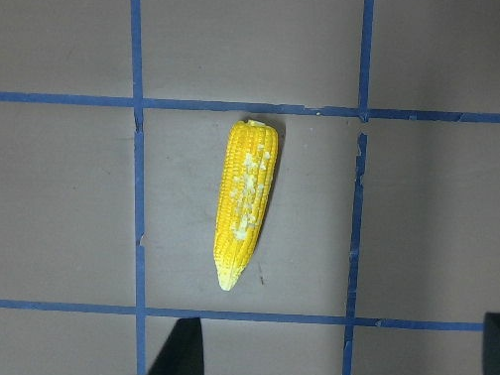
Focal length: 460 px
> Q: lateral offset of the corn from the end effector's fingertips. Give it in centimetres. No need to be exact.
7cm left
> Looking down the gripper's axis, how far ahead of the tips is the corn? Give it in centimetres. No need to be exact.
About 30cm
